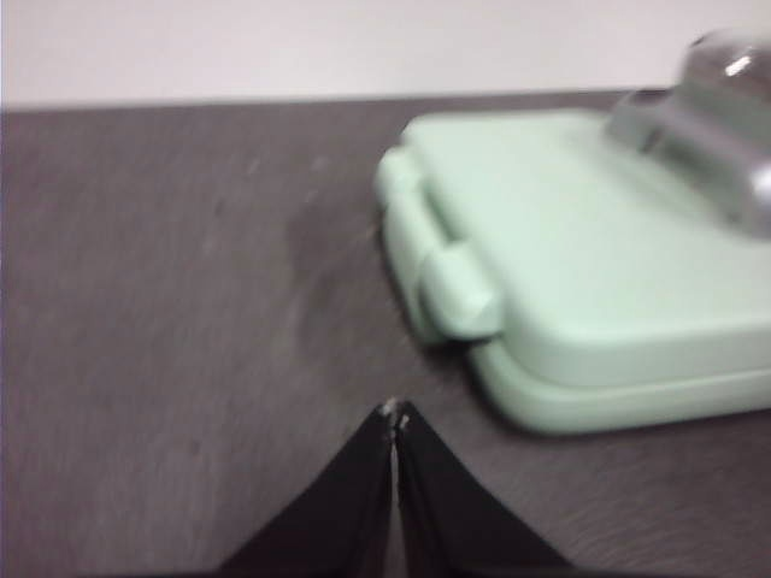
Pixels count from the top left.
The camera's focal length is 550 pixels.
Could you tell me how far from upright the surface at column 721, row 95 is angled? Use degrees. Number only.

0

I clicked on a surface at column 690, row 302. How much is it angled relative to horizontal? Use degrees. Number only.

6

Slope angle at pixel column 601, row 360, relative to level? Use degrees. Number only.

87

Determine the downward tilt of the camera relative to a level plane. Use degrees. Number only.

38

